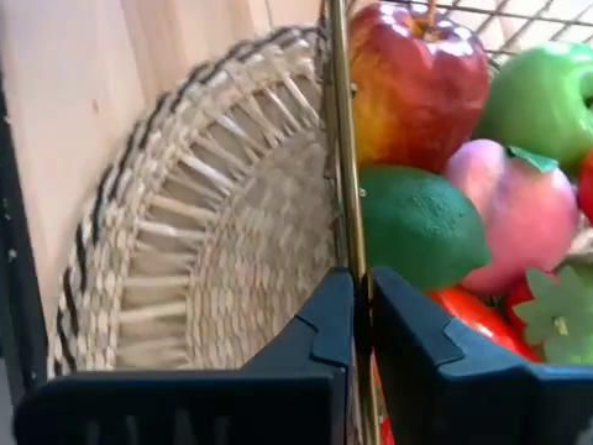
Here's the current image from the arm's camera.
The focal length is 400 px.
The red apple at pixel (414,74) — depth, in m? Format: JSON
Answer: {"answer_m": 0.17}
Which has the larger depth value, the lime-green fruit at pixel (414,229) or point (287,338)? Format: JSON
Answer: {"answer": "lime-green fruit at pixel (414,229)"}
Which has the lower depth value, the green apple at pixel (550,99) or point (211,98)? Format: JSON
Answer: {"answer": "green apple at pixel (550,99)"}
